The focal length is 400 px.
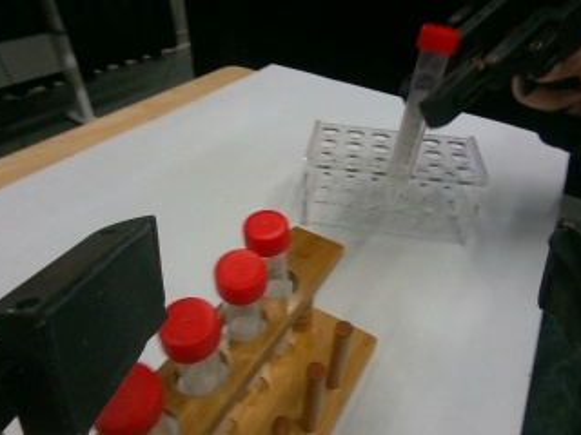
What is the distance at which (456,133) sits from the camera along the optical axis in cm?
52.6

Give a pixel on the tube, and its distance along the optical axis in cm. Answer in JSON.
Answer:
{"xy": [411, 127], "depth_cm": 24.2}

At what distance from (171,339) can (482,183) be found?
0.276m

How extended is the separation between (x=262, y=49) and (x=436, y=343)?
4.548 feet

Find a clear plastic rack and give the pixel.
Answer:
(436, 182)

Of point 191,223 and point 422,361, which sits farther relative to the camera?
point 191,223

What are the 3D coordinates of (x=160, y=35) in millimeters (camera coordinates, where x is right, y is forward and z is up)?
(-812, 2524, 1148)

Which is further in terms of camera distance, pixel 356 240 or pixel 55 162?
pixel 55 162

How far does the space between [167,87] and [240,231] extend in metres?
2.037

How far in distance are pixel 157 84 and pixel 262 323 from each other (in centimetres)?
231.8

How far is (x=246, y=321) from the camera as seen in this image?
170 mm

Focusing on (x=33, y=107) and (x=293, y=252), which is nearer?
(x=293, y=252)

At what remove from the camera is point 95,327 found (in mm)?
68

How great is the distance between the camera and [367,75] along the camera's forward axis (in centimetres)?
121.4

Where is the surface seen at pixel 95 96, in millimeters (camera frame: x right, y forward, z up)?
(-1011, 2106, 628)

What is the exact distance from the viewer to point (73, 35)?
210.4 cm

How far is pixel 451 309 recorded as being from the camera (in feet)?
0.992

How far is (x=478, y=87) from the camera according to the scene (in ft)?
0.741

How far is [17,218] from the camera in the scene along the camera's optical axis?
38.5cm
